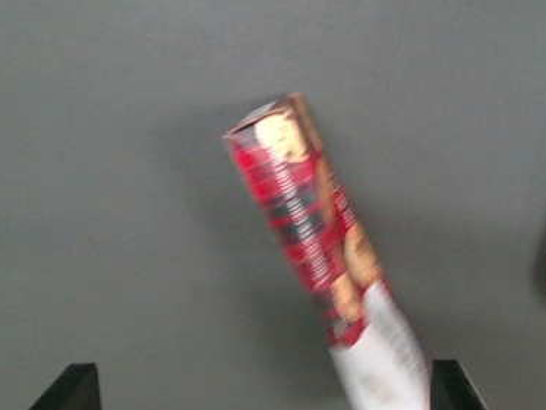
Operator: Where in the image do you see the box, and how far from the camera (in mm)? Answer in JSON.
Robot: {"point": [319, 264], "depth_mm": 337}
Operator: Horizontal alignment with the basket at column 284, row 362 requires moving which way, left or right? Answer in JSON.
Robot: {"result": null}
